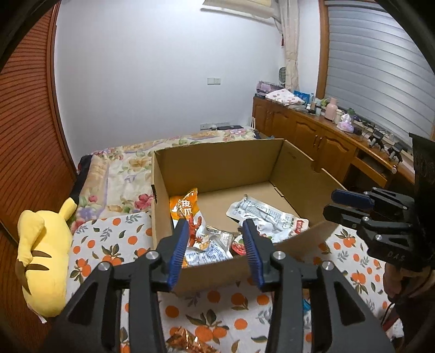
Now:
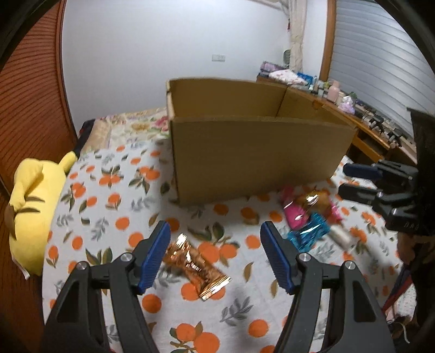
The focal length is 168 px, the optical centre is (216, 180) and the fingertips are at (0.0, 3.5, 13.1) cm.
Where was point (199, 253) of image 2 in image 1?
[196, 336]
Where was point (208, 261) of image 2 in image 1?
[203, 340]
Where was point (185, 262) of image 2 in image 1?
[185, 346]
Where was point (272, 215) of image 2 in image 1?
[260, 299]
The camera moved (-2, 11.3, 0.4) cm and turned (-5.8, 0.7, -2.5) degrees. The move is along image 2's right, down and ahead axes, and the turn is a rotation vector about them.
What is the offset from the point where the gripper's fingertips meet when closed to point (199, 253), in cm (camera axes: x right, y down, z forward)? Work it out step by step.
In image 1: (196, 336)
Lens distortion: too large to triangulate
Estimated depth ≈ 15.3 cm
Right of the camera ≈ -1.6 cm
Down from the camera ≈ 7.2 cm
From the fingertips = (right, down, depth) - fingertips = (-1.6, 7.2, 15.3) - (0.0, 3.5, 13.1) = (-1.6, 3.7, 2.2) cm
Would the fingertips close on that exact spot? no
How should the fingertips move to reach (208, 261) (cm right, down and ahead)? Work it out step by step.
In image 1: (203, 340)
Lens distortion: too large to triangulate
Estimated depth ≈ 15.4 cm
Right of the camera ≈ -0.8 cm
Down from the camera ≈ 8.1 cm
From the fingertips = (right, down, depth) - fingertips = (-0.8, 8.1, 15.4) - (0.0, 3.5, 13.1) = (-0.8, 4.6, 2.3) cm
Would the fingertips close on that exact spot? no
